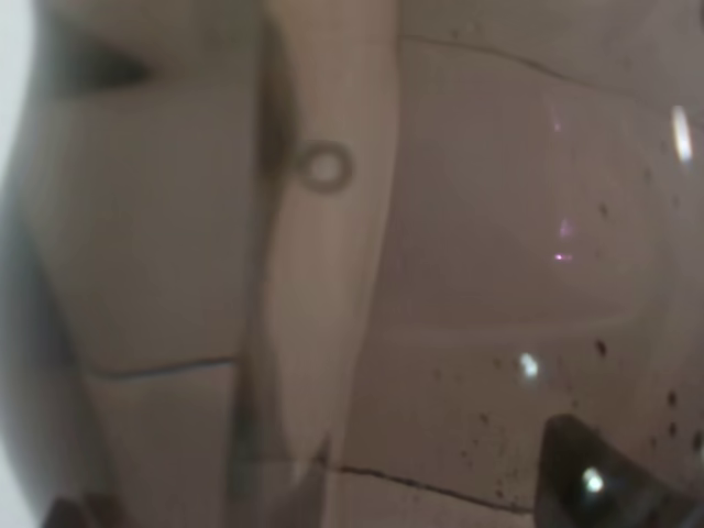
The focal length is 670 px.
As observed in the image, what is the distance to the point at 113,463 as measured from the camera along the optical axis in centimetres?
18.9

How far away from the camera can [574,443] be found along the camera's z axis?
105 millimetres

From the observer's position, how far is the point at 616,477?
0.095 m

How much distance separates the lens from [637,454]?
20.5 centimetres

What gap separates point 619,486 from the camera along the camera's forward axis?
92mm

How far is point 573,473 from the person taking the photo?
0.101m
